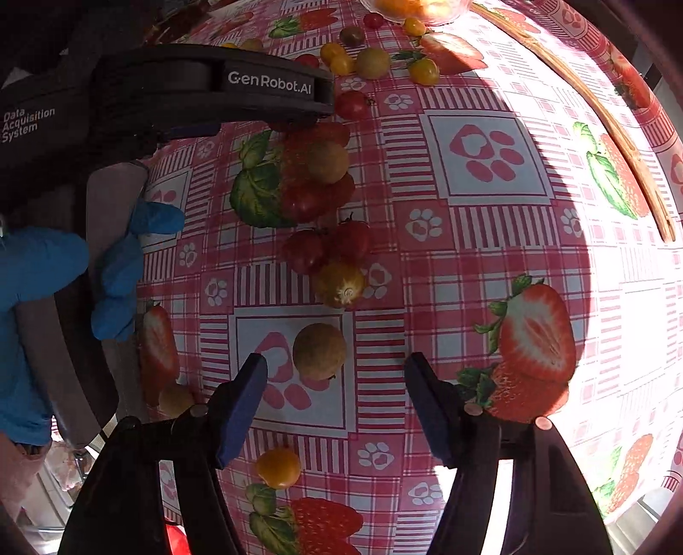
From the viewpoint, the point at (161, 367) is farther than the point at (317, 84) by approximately 0.088 m.
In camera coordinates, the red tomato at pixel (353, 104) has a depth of 0.131 m.
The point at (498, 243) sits 0.117 m from the camera.
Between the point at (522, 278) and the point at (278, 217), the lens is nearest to the point at (522, 278).
